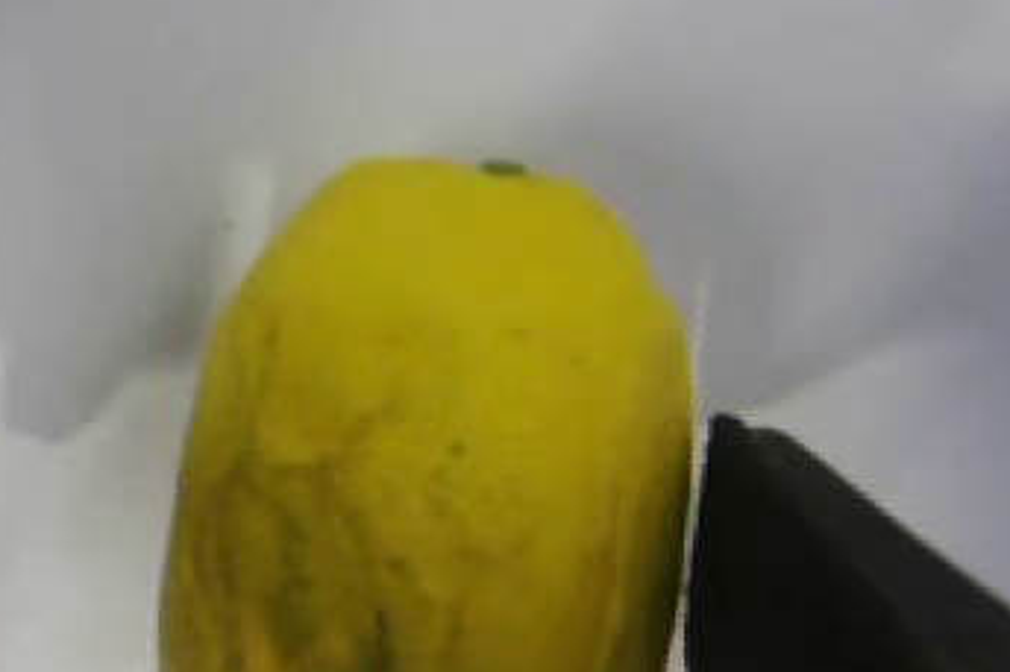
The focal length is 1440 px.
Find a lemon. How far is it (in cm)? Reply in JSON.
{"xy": [424, 561], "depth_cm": 10.0}
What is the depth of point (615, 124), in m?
0.143
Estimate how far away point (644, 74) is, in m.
0.142
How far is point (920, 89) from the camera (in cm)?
14.2
